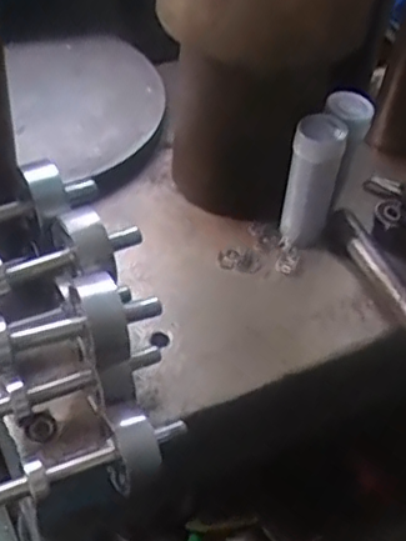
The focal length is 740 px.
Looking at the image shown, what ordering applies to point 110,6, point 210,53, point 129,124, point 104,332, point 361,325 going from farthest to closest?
1. point 110,6
2. point 129,124
3. point 361,325
4. point 210,53
5. point 104,332

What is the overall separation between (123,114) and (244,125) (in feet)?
0.536

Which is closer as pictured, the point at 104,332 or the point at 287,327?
the point at 104,332

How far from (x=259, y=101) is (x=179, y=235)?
0.136 meters

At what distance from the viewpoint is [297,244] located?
58.8 cm

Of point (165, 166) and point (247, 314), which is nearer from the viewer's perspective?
point (247, 314)

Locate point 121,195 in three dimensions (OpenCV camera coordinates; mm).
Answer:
(-67, -62, 609)

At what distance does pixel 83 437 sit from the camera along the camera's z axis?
456 millimetres

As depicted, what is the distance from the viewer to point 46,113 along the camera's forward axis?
654 millimetres

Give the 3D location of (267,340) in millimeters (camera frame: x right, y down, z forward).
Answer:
(46, 49, 522)

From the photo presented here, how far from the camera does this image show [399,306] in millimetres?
541

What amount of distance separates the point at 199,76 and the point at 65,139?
162 mm

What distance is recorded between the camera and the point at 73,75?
69.2 cm

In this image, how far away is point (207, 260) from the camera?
0.573 meters

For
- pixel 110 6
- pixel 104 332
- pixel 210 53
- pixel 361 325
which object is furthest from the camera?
pixel 110 6

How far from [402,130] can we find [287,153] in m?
0.192

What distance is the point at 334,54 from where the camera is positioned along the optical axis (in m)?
0.520

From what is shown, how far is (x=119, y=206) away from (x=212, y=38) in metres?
0.176

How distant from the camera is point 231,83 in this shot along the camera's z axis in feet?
1.655

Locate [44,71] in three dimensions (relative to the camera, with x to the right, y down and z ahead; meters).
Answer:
(-0.149, -0.186, 0.695)

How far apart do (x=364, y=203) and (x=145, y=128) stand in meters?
0.197

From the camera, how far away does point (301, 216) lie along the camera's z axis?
567mm

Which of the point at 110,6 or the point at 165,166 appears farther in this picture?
the point at 110,6
